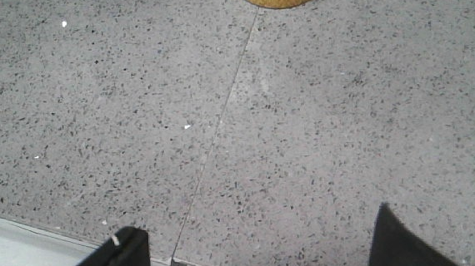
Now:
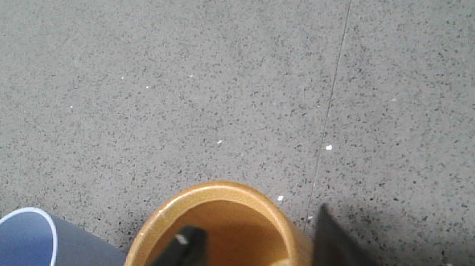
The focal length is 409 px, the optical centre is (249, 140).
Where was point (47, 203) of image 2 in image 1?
out of view
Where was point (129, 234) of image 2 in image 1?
out of view
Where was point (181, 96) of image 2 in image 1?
out of view
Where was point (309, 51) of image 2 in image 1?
out of view
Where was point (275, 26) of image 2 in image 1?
out of view
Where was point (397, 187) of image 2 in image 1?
out of view
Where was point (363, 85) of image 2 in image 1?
out of view
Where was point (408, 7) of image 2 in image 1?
out of view
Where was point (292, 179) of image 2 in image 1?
out of view
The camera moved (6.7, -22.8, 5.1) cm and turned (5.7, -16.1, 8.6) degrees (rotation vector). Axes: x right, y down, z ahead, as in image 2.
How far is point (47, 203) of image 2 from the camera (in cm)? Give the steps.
Match in image 1: out of view, so can't triangulate
Estimated depth ≈ 42.5 cm
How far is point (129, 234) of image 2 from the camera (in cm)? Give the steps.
Match in image 1: out of view, so can't triangulate
Estimated depth ≈ 36.3 cm
